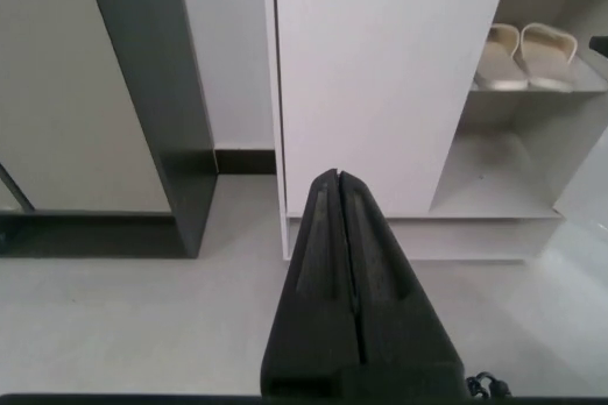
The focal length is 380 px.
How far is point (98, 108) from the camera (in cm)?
47.5
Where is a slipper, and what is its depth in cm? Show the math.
Position in the image: (548, 43)
Opposite edges: (518, 54), (571, 59)
Size in pixels = sqrt((571 - 518)^2 + (59 - 54)^2) = 53 px
Actual size ≈ 7.7 cm
Distance = focal length * actual size / size in pixels = 380 * 7.7 / 53 = 55.2 cm
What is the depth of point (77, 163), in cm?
53.8
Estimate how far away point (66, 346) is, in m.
0.596
